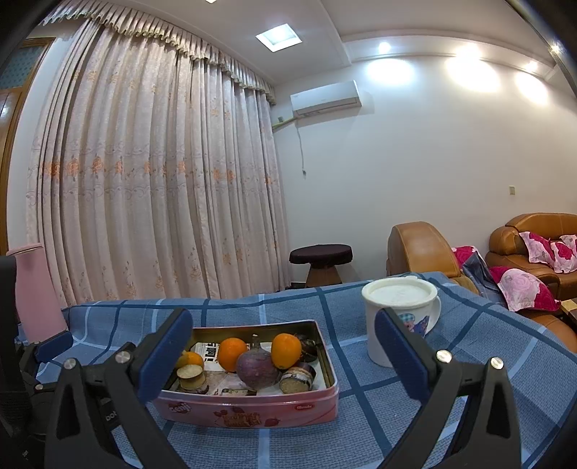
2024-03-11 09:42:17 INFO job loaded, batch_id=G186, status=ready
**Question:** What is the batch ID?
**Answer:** G186

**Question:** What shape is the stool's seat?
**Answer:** Round.

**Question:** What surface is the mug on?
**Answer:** It is on a table covered with a blue checked cloth.

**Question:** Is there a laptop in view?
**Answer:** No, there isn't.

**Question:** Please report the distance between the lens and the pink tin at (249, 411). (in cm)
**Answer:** Approx. 16 cm.

